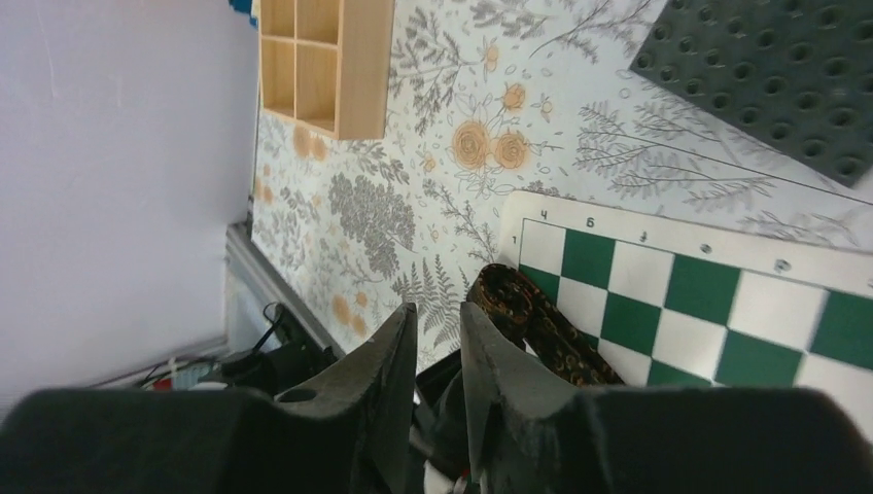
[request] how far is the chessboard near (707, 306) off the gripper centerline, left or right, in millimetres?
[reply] Roughly 161 millimetres right.
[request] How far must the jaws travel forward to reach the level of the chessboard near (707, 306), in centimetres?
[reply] 6.4 centimetres in the pointing direction.
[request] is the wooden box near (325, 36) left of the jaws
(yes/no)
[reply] yes
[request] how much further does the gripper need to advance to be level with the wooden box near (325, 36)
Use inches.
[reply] Estimated 13.6 inches.
